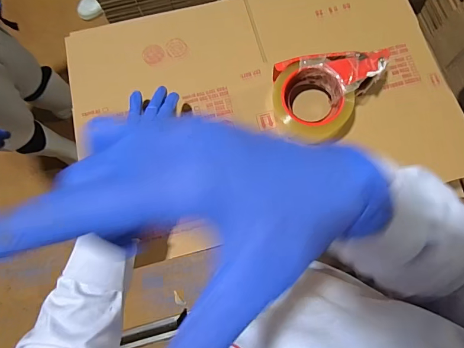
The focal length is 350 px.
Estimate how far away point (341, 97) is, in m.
0.435
